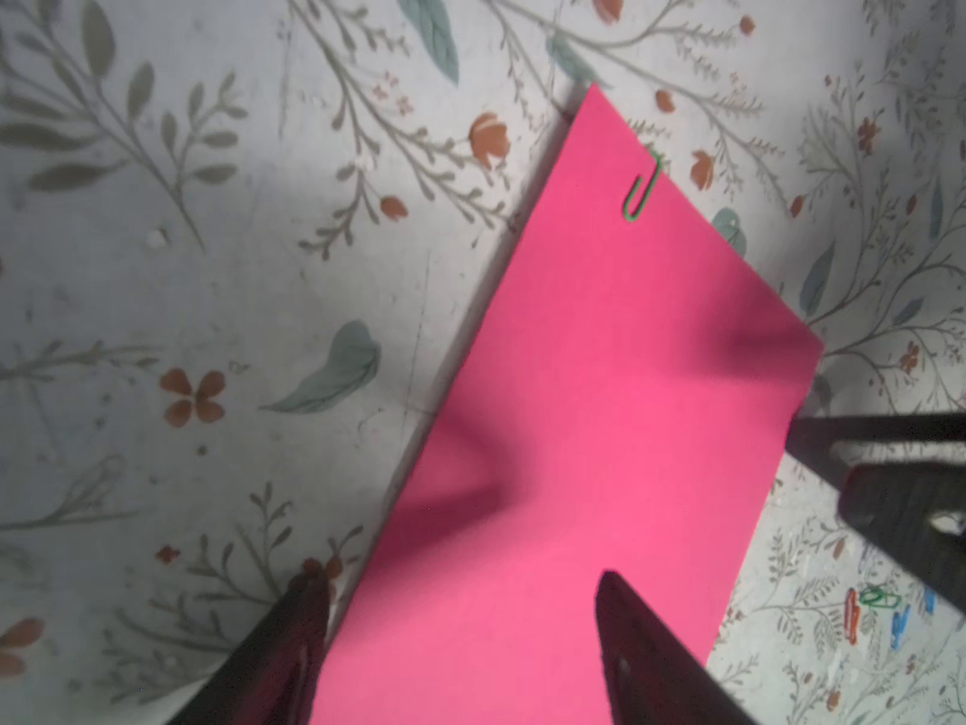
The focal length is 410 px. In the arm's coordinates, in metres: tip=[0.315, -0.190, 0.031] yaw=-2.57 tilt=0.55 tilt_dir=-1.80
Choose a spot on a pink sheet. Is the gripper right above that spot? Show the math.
Pink sheet: pixel (600, 457)
Spot straight below the gripper: (434, 557)
Gap right in the picture: about 0.055 m
Gap up in the picture: about 0.019 m
Picture right, in the arm's axes = (cos(yaw), sin(yaw)) = (cos(-2.57), sin(-2.57)) = (-0.841, -0.541)
Picture up, in the arm's axes = (-sin(yaw), cos(yaw)) = (0.541, -0.841)
Move = gap right * picture right + gap up * picture up = 0.055 * (-0.841, -0.541) + 0.019 * (0.541, -0.841) = (-0.036, -0.046) m
Target = tip + move = (0.315, -0.190) + (-0.036, -0.046) = (0.279, -0.236) m
Length of the move = sqrt((-0.036)^2 + (-0.046)^2) = 0.058 m
Lined up (within 0.02 m)? 0.058 >= 0.02, so no
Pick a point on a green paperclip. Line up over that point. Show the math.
Green paperclip: pixel (633, 215)
Spot straight below the gripper: (434, 557)
Gap right in the picture: about 0.063 m
Gap up in the picture: about 0.088 m
Picture right, in the arm's axes = (cos(yaw), sin(yaw)) = (cos(-2.57), sin(-2.57)) = (-0.841, -0.541)
Picture up, in the arm's axes = (-sin(yaw), cos(yaw)) = (0.541, -0.841)
Move = gap right * picture right + gap up * picture up = 0.063 * (-0.841, -0.541) + 0.088 * (0.541, -0.841) = (-0.005, -0.108) m
Target = tip + move = (0.315, -0.190) + (-0.005, -0.108) = (0.310, -0.298) m
Length of the move = sqrt((-0.005)^2 + (-0.108)^2) = 0.108 m
Lined up before the move (within 0.02 m)? 0.108 >= 0.02, so no
